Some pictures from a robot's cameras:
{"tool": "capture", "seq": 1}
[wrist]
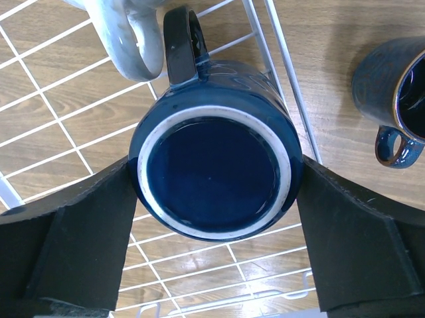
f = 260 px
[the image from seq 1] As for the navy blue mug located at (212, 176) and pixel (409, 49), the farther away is pixel (409, 49).
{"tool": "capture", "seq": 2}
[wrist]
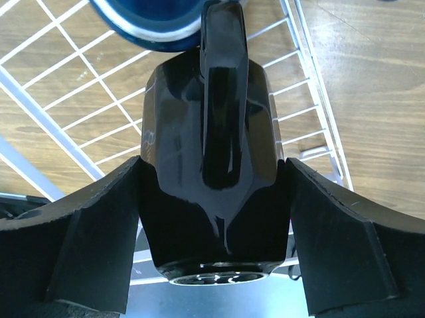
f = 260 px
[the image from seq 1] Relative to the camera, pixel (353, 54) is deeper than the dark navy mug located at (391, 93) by 6.1 centimetres.
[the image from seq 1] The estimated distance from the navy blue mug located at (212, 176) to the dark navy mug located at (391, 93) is 12.8 centimetres.
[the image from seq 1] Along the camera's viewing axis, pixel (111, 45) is 12.4 centimetres out.
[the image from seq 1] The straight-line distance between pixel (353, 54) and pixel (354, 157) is 9.2 centimetres.
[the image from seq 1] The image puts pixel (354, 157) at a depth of 24.3 centimetres.
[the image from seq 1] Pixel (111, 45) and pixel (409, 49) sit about 17.8 centimetres from each other.
